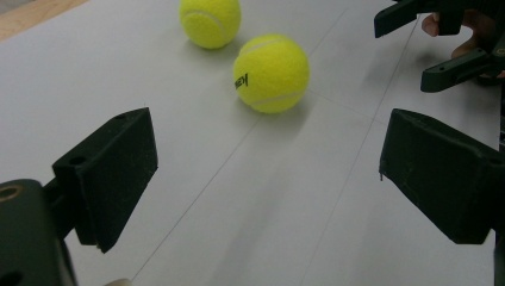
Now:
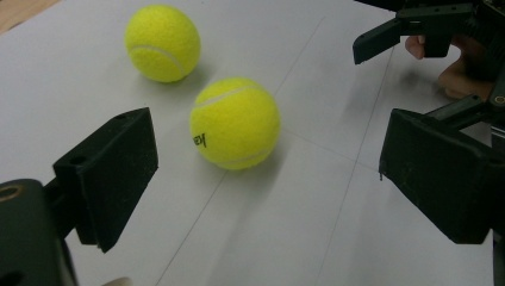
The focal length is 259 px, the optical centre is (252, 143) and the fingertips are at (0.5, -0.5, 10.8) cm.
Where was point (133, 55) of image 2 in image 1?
[186, 20]
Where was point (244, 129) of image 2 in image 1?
[281, 69]
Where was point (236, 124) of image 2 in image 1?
[275, 64]
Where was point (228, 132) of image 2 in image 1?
[267, 71]
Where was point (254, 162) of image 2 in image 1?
[285, 105]
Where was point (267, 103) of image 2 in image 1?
[300, 52]
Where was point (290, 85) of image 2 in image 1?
[316, 58]
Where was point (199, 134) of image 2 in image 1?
[242, 74]
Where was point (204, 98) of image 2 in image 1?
[249, 45]
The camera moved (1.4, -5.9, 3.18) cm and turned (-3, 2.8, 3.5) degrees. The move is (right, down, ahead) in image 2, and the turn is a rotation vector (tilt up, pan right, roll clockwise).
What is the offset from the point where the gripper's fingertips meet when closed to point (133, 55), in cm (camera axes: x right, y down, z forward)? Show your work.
In image 1: (186, 20)
Lens distortion: small
Corrected for the turn = (186, 20) rotated by (3, -2.8, -3.5) degrees = (162, 6)
Shift in y = 6 - 55 = -49 px
Pixels from centre = 6 - 143 = -137 px
Depth = (focal length × move down - pixels from centre × move ahead) / shift = (259 × (-5.9) - (-137) × 3.18) / (-49) = (-1528.1 - (-435.66)) / (-49) = -1092.44 / (-49) = 22.3 cm
Right of the camera = (x - centre x) × depth / focal length = (133 - 252) × 22.3 / 259 = -10.2 cm
Down from the camera = (y - centre y) × depth / focal length = (55 - 143) × 22.3 / 259 = -7.6 cm
Offset = (right, down, depth) - fingertips = (-10.2, -7.6, 22.3) - (0.5, -0.5, 10.8) = (-10.7, -7.1, 11.5) cm
Between the fingers? no
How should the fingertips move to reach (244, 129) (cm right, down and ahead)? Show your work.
In image 1: (281, 69)
Lens distortion: small
Corrected for the turn = (281, 69) rotated by (3, -2.8, -3.5) degrees = (264, 53)
Shift in y = 53 - 129 = -76 px
Pixels from centre = 53 - 143 = -90 px
Depth = (focal length × move down - pixels from centre × move ahead) / shift = (259 × (-5.9) - (-90) × 3.18) / (-76) = (-1528.1 - (-286.2)) / (-76) = -1241.9 / (-76) = 16.3 cm
Right of the camera = (x - centre x) × depth / focal length = (244 - 252) × 16.3 / 259 = -0.5 cm
Down from the camera = (y - centre y) × depth / focal length = (129 - 143) × 16.3 / 259 = -0.9 cm
Offset = (right, down, depth) - fingertips = (-0.5, -0.9, 16.3) - (0.5, -0.5, 10.8) = (-1.0, -0.4, 5.5) cm
Between the fingers? no
